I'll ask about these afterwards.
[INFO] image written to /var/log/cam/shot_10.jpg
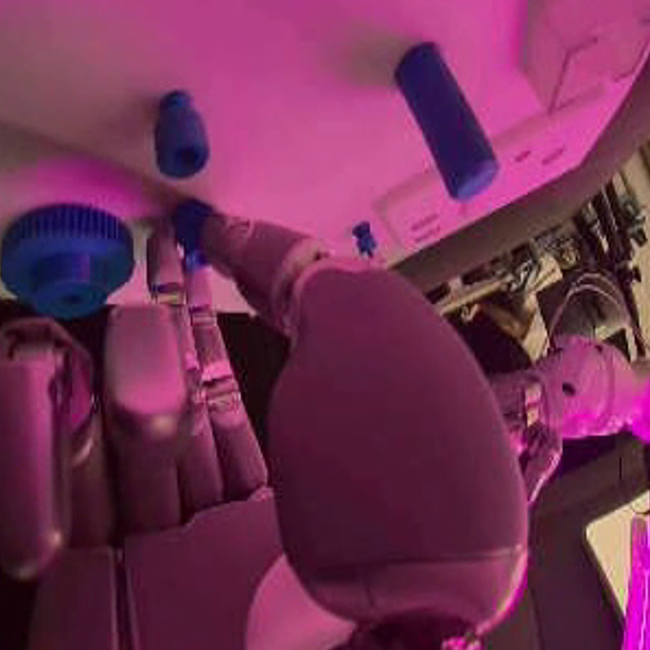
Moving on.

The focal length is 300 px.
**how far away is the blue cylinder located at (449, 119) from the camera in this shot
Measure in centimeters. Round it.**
7 cm

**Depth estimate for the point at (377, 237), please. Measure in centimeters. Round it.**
24 cm

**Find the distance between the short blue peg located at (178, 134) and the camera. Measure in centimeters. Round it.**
5 cm

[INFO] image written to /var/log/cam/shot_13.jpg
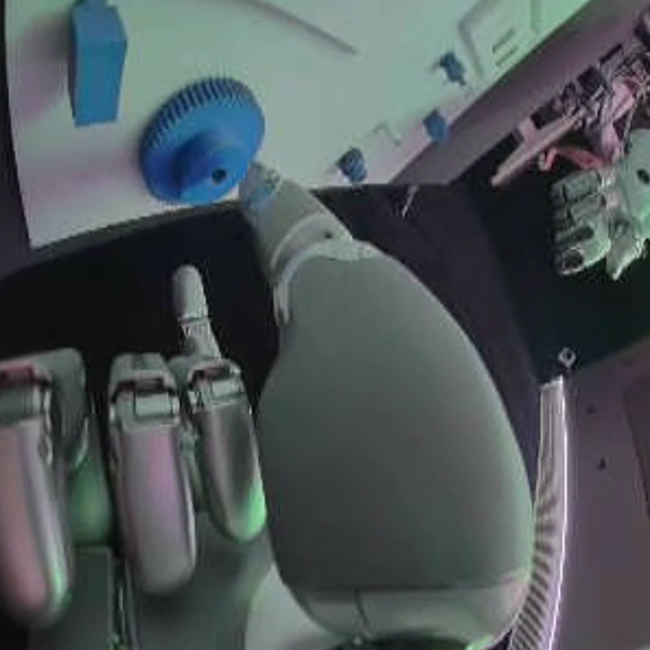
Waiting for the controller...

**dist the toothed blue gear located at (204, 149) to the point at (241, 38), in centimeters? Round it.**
4 cm

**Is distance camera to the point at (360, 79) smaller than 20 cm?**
yes

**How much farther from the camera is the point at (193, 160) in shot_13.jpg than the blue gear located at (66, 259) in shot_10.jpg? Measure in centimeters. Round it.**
2 cm

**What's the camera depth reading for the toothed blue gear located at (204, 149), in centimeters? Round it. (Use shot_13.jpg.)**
11 cm

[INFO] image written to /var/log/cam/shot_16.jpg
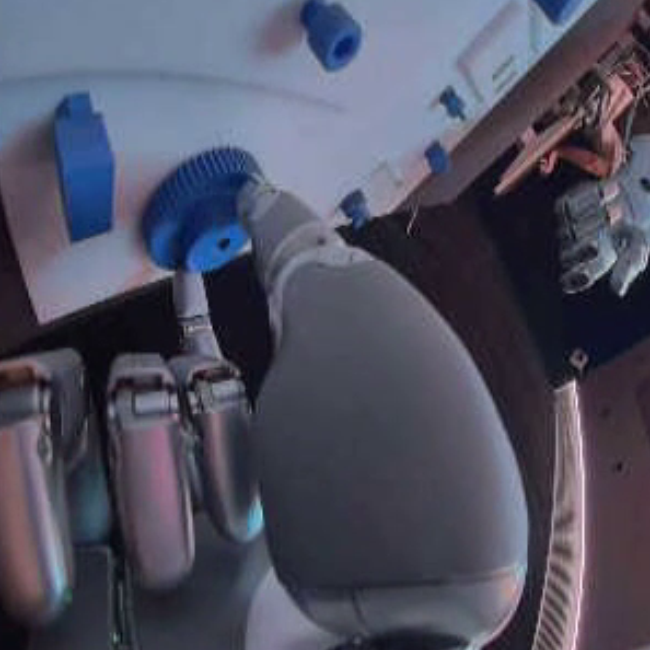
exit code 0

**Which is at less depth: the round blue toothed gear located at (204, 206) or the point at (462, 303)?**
the round blue toothed gear located at (204, 206)

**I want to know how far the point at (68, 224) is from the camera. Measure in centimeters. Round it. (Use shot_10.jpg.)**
8 cm

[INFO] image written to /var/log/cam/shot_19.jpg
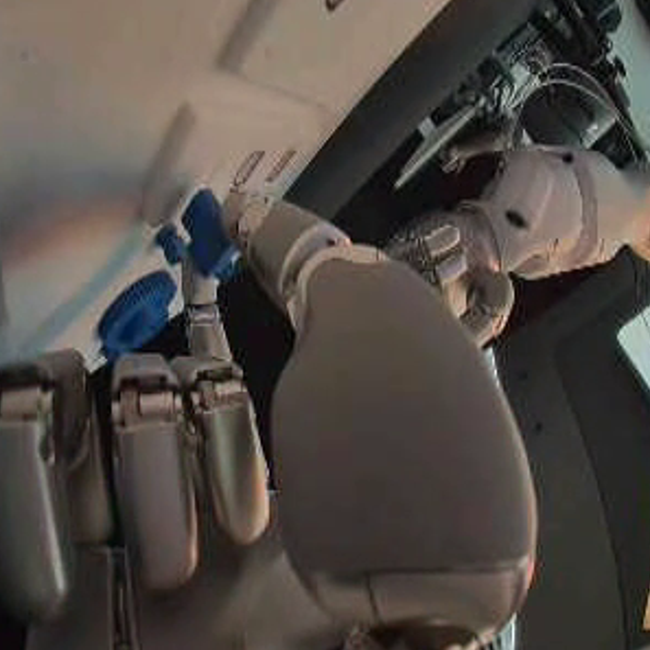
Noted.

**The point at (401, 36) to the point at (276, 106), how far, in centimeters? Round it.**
10 cm

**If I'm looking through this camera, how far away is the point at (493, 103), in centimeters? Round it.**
119 cm

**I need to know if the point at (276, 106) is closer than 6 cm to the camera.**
no

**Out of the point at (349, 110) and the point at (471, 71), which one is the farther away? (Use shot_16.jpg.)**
the point at (471, 71)

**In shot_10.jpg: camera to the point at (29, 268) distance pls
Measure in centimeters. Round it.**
8 cm

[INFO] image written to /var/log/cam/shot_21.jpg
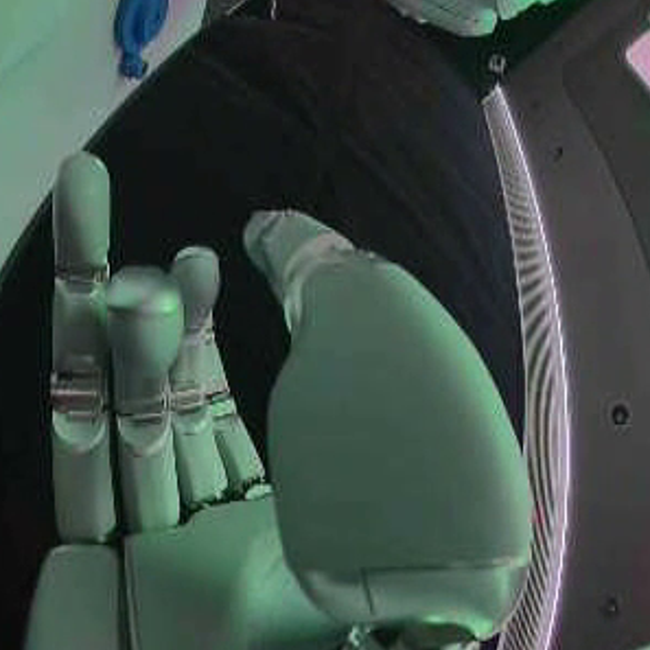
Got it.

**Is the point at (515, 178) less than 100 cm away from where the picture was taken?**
no

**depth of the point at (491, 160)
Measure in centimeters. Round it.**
234 cm

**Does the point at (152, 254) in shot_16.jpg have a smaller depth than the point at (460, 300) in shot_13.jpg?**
yes

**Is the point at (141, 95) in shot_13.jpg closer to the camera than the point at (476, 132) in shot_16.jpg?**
yes

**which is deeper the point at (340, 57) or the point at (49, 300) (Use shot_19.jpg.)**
the point at (340, 57)

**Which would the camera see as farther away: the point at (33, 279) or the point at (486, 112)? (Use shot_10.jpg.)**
the point at (486, 112)

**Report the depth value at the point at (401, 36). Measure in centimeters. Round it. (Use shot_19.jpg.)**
15 cm

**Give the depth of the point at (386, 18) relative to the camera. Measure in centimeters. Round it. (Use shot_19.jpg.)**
12 cm

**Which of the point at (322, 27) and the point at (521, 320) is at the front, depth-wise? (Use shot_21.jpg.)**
the point at (322, 27)

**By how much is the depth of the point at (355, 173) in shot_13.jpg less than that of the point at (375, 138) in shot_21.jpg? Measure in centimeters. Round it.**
114 cm

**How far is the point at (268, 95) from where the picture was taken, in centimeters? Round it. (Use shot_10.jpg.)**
7 cm

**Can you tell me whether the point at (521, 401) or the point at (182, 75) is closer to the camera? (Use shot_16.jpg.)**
the point at (182, 75)

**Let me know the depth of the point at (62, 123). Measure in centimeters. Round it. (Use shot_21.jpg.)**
14 cm

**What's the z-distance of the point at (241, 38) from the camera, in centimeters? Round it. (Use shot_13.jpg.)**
9 cm

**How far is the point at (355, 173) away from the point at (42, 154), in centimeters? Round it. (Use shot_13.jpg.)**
22 cm

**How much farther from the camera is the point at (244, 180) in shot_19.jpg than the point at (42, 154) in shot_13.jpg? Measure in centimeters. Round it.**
9 cm

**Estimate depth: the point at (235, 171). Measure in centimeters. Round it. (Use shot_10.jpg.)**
10 cm

